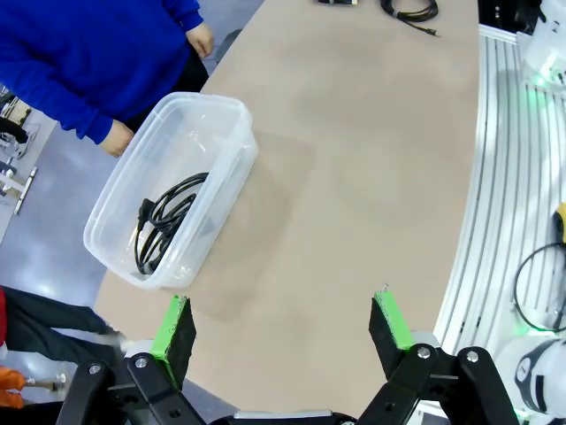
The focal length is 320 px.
Quick sanity check: the spot at pixel <275, 198> more than 0.2 meters out from the camera?
Yes.
Is the distance from the camera to the spot at pixel <226, 335> greater than the distance to the spot at pixel <307, 84>?
No.
Report the depth value at the spot at pixel <69, 187>. Use m.
2.122
How far apart are the spot at pixel <313, 285> and the spot at pixel <307, 84> in real space, point to point? Use m.
0.403
How far into the scene is the spot at pixel <313, 285>, counting from the camera? Use m.
0.471
